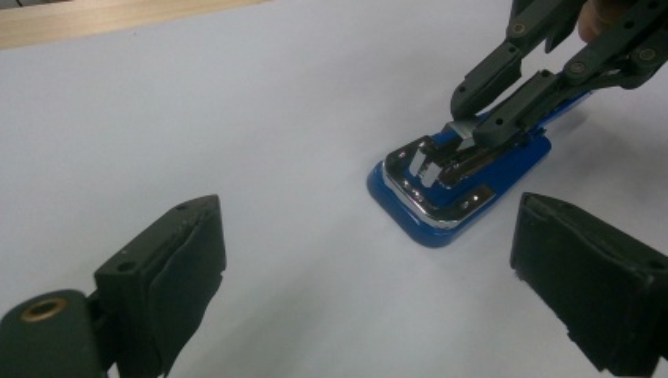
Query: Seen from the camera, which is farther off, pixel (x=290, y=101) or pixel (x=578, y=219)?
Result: Pixel (x=290, y=101)
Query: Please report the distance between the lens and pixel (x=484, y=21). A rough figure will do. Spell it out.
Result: Thirty-seven centimetres
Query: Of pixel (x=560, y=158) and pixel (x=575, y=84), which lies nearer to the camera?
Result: Pixel (x=575, y=84)
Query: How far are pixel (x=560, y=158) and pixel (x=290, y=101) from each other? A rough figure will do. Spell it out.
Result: Nineteen centimetres
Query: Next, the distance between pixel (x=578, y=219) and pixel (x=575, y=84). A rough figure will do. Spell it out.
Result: Ten centimetres
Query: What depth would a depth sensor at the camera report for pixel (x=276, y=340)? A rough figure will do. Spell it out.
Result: Fourteen centimetres
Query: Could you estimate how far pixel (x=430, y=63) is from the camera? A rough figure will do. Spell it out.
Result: Twenty-nine centimetres
